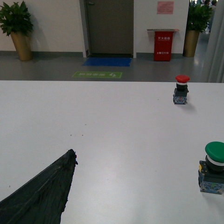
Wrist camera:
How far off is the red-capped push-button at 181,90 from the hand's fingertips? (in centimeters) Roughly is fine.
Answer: approx. 42 centimeters
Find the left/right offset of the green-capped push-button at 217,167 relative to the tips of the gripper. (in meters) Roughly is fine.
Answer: right 0.10 meters
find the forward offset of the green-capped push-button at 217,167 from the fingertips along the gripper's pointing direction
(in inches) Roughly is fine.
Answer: approx. 4 inches
